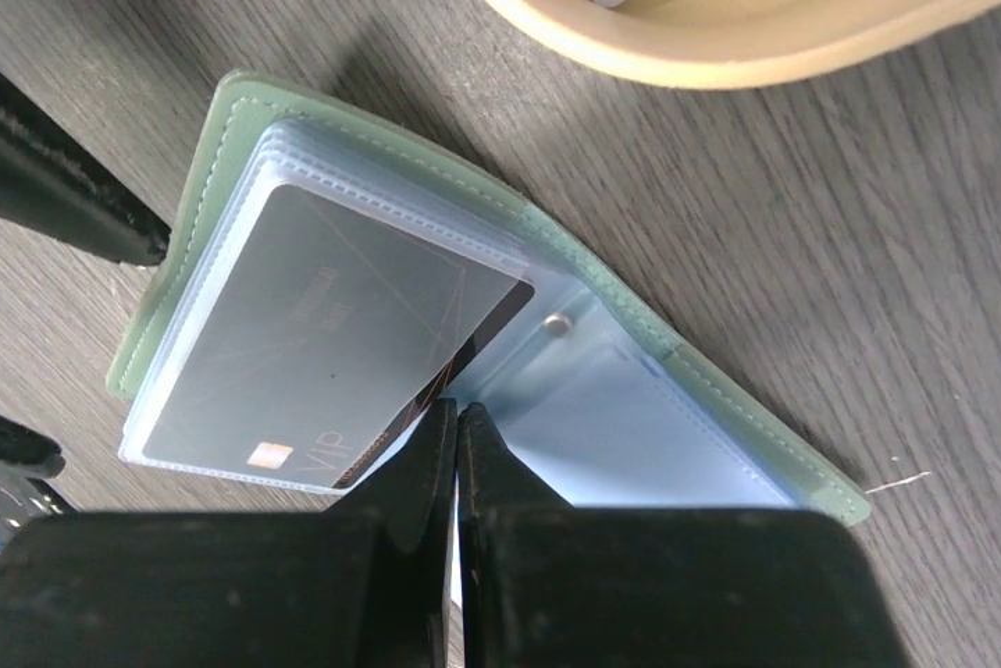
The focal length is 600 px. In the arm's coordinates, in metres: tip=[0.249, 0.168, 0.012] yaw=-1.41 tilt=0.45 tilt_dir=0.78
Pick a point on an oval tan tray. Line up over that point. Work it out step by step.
Oval tan tray: pixel (663, 42)
Where the gripper would land: (459, 404)
Error right in the picture ~ 0.037 m
Error up in the picture ~ 0.085 m
Picture right, in the arm's axes = (cos(yaw), sin(yaw)) = (cos(-1.41), sin(-1.41)) = (0.160, -0.987)
Picture up, in the arm's axes = (-sin(yaw), cos(yaw)) = (0.987, 0.160)
Move = error right * picture right + error up * picture up = 0.037 * (0.160, -0.987) + 0.085 * (0.987, 0.160) = (0.090, -0.023) m
Goal = tip + move = (0.249, 0.168) + (0.090, -0.023) = (0.339, 0.145) m
Distance to move = sqrt(0.090**2 + (-0.023)**2) = 0.093 m
Lined up to begin with (within 0.02 m)? 0.093 >= 0.02, so no
